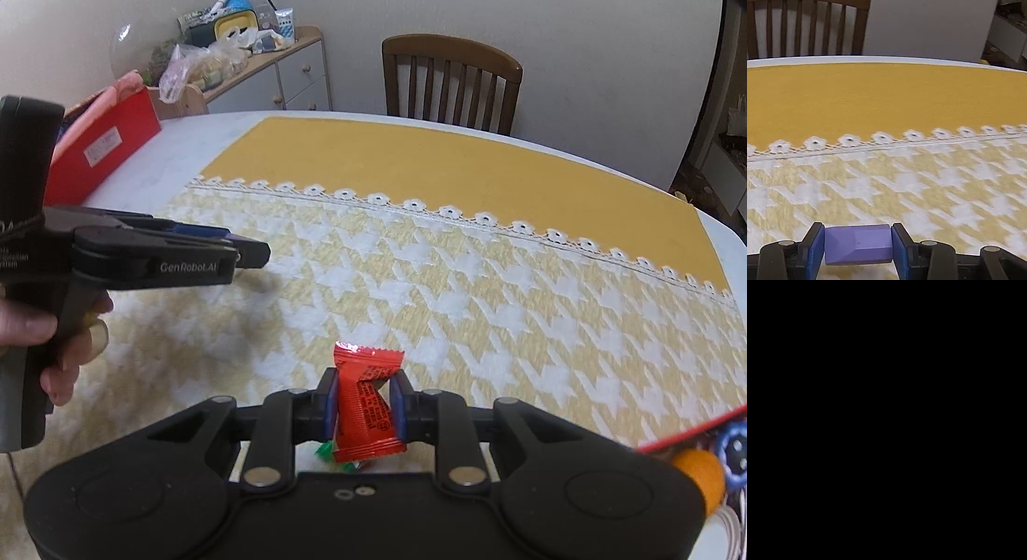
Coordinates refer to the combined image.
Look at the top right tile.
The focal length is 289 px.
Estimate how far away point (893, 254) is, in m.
0.130
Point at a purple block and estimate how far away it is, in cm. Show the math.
Pixel: (859, 245)
Edges: (857, 225), (858, 264)
Size in pixels = sqrt((858 - 857)**2 + (264 - 225)**2) = 39 px
True size ~ 1.9 cm
Distance from the camera = focal length * true size / size in pixels = 289 * 1.9 / 39 = 14.1 cm
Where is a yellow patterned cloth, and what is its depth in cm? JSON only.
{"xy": [860, 181], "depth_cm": 25.4}
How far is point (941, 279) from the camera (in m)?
0.077
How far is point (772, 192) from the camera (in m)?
0.236
